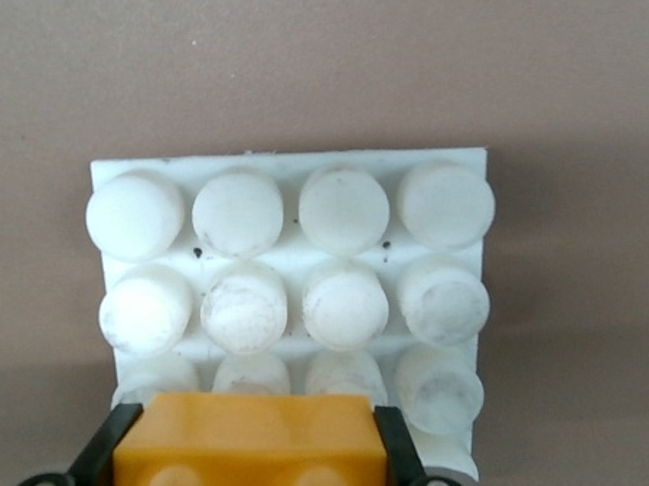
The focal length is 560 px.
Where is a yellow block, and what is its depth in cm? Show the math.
Location: (228, 476)
Edge pixels: (114, 476), (384, 476)
Apparent span = 384 - 114 = 270 px
True span ≈ 6.0 cm
Distance from the camera = focal length * true span / apparent span = 560 * 6.0 / 270 = 12.4 cm
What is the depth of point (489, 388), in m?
0.21
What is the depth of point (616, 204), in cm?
19.1
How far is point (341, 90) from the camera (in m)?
0.18
